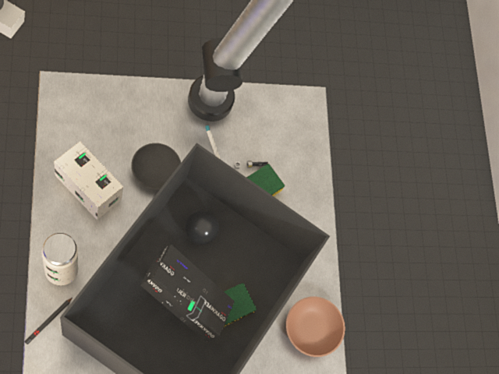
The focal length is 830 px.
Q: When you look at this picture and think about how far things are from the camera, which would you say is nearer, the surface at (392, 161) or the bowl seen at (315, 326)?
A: bowl seen at (315, 326)
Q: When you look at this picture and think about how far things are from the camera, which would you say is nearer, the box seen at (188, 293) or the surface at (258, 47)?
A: box seen at (188, 293)
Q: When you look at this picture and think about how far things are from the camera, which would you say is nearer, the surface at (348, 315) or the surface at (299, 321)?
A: surface at (299, 321)
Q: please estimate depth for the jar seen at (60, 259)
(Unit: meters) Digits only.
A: 1.43
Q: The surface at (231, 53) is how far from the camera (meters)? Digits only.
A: 1.52
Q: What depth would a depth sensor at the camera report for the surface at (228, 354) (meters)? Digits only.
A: 1.58
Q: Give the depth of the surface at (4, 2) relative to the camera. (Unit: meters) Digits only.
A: 1.33
